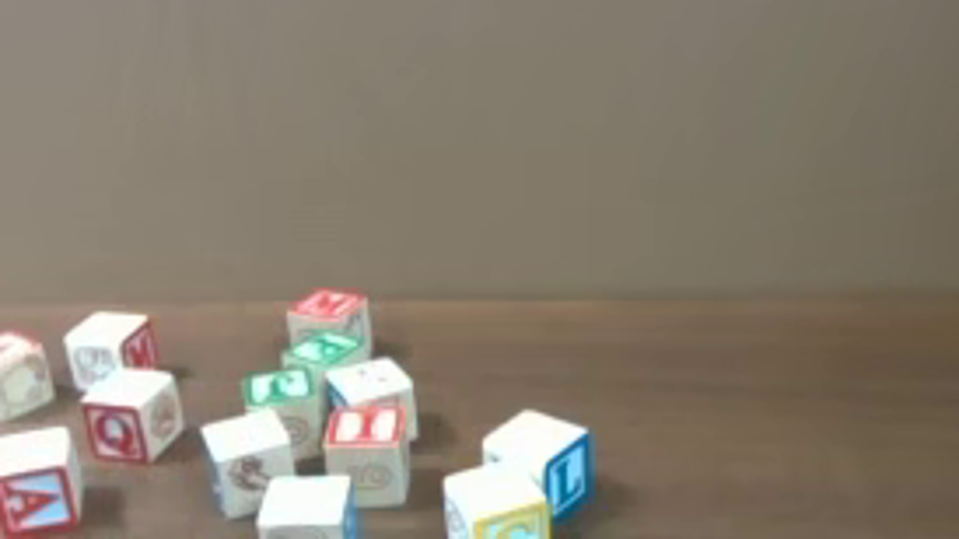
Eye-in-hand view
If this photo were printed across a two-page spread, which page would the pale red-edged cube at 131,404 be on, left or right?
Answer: left
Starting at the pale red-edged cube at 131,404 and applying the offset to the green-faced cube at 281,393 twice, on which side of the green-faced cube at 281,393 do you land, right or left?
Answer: right
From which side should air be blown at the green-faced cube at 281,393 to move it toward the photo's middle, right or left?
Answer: left
